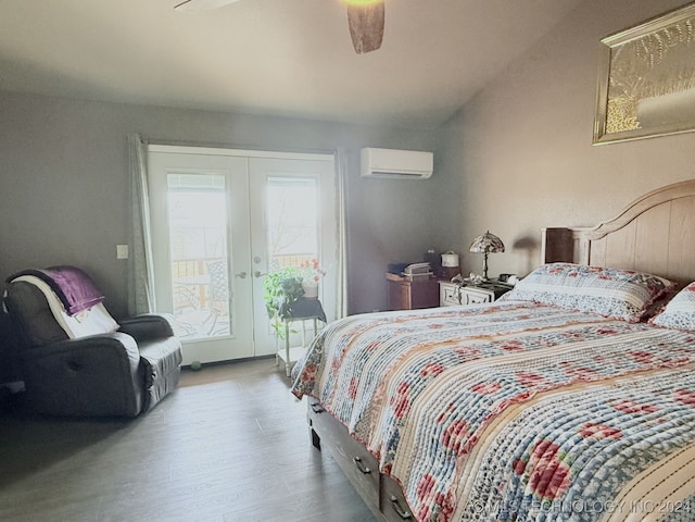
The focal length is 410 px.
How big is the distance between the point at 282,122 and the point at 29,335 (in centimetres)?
266

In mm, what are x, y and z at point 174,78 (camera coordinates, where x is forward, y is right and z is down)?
(3197, -1355, -1423)

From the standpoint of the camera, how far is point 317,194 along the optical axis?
4.09m

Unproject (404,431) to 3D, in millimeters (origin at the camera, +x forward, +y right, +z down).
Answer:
(1408, 196, 586)

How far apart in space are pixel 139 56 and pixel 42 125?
105 centimetres

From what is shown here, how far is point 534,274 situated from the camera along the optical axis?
9.37 feet

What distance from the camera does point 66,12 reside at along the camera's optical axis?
2.49 meters

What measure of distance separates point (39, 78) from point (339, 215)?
2596mm

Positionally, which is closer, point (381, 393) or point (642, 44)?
point (381, 393)

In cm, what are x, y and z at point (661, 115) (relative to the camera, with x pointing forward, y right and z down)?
(255, 197, -91)

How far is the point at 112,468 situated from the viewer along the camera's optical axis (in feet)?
7.29

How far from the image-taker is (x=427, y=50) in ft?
10.8

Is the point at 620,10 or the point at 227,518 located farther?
the point at 620,10

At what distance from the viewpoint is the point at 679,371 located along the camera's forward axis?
1.37 m

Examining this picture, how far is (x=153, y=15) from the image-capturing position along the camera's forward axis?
8.49 feet

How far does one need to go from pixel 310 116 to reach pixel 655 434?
369cm

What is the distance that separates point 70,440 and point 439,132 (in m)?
4.26

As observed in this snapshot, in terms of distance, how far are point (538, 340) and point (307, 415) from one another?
4.65ft

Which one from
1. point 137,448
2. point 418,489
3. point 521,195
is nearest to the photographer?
point 418,489

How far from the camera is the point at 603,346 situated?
1664mm

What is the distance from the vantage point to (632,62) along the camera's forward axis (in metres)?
2.70

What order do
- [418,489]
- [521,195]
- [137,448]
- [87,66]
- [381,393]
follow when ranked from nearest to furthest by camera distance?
1. [418,489]
2. [381,393]
3. [137,448]
4. [87,66]
5. [521,195]

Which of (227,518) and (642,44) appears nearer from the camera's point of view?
(227,518)
